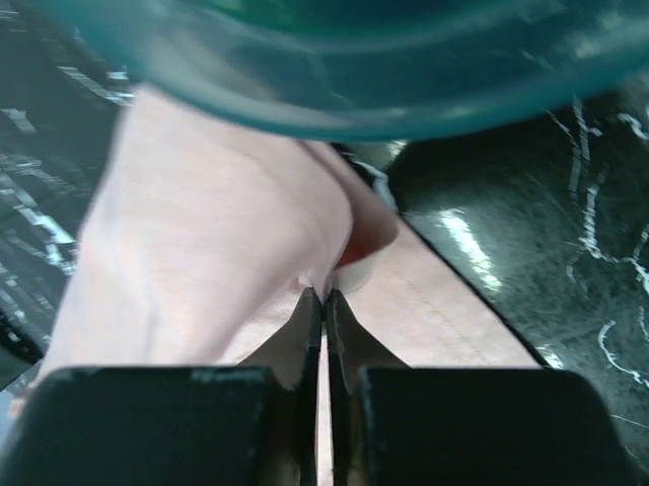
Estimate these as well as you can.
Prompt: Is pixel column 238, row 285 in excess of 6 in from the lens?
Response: yes

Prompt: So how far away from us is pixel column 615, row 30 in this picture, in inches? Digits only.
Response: 4.0

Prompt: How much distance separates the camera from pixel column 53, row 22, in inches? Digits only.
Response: 6.8

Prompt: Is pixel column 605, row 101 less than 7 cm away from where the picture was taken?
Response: no

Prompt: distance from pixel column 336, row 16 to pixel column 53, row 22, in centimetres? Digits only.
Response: 13.6

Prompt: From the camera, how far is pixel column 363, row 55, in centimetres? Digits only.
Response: 12.8

